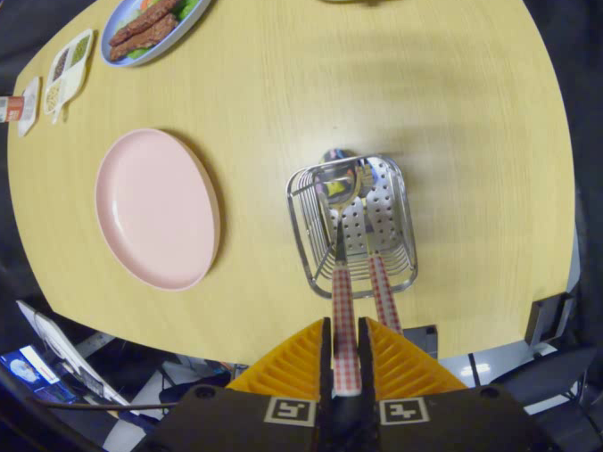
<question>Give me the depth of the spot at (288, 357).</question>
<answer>I'd say 106 millimetres.</answer>
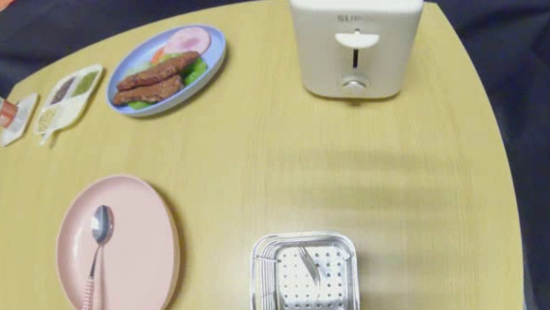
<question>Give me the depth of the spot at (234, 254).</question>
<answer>I'd say 296 millimetres.</answer>
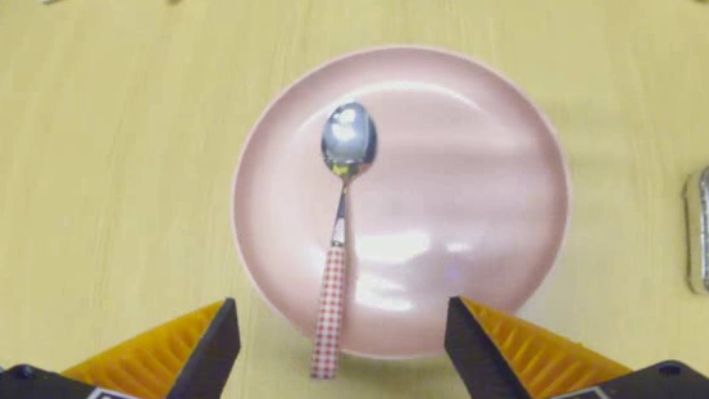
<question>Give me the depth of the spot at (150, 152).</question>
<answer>I'd say 295 millimetres.</answer>
